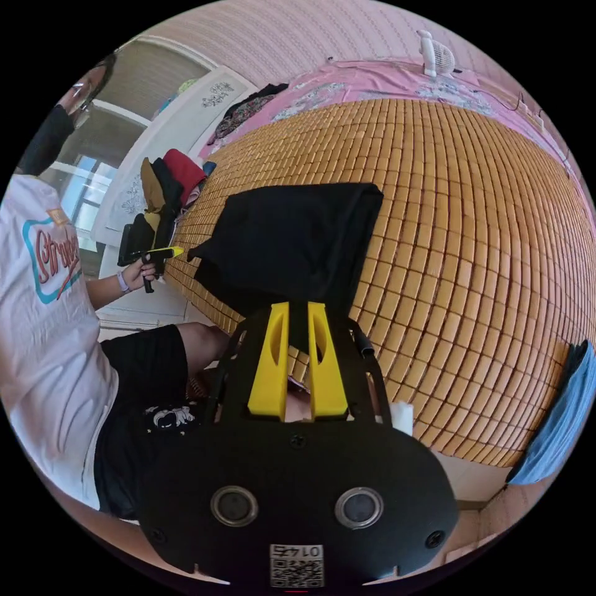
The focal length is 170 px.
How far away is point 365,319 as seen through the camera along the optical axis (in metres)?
0.236

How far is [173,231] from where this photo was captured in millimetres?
735

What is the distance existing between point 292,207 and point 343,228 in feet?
0.390

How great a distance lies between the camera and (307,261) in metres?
0.288

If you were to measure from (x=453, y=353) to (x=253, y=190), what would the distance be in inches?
21.43

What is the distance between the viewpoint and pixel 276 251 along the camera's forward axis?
31.6 cm

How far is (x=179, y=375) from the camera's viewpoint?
373 millimetres

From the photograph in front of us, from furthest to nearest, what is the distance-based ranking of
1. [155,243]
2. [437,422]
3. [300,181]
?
[155,243]
[300,181]
[437,422]

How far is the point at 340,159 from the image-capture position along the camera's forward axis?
11.77 inches

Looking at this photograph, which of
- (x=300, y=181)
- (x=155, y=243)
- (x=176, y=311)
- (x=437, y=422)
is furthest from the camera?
(x=176, y=311)

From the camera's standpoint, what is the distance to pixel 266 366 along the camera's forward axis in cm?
7.3

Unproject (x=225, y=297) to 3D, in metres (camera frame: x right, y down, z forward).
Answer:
(-0.177, -0.015, 0.395)

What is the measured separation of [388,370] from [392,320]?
6.9cm

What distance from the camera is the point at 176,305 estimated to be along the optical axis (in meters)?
1.427

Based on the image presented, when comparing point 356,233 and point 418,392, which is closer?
point 418,392

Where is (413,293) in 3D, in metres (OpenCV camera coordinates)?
(0.154, -0.014, 0.206)

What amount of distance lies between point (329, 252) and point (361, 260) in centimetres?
5.0

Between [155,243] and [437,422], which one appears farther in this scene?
[155,243]

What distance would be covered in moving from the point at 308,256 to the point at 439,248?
205 mm

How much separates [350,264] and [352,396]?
222 millimetres

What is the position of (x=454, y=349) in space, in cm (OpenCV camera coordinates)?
(20.0, 6.0, 16.8)

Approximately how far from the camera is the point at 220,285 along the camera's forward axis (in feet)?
1.354

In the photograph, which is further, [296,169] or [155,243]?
[155,243]
